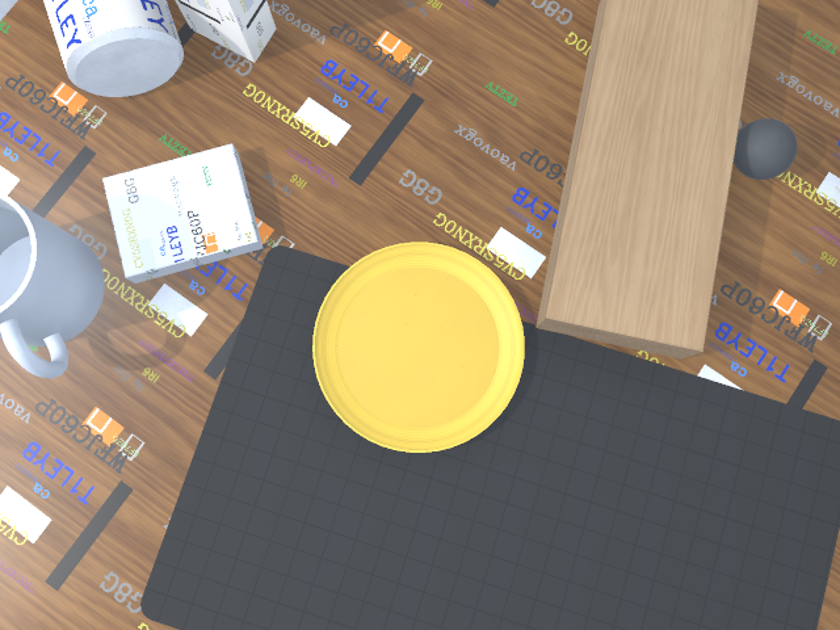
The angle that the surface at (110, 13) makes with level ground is 12 deg.
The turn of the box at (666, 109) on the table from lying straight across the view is 78 deg.
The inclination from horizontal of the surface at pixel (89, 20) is 9 deg.
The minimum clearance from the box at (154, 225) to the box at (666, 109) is 18.9 cm.
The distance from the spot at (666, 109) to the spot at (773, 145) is 7.2 cm.
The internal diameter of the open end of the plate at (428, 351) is 13.4 cm.
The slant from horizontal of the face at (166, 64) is 90 deg.
